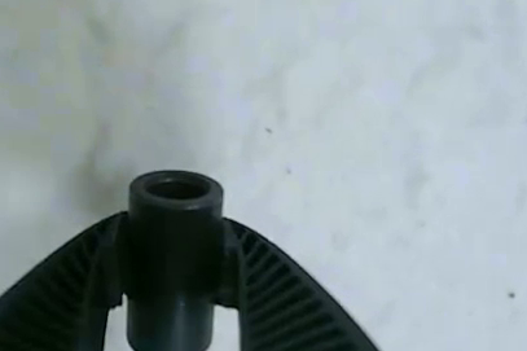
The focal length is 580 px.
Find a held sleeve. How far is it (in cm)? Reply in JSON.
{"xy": [176, 279], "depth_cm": 11.6}
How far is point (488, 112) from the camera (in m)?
0.14
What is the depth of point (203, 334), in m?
0.12
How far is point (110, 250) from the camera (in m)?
0.12
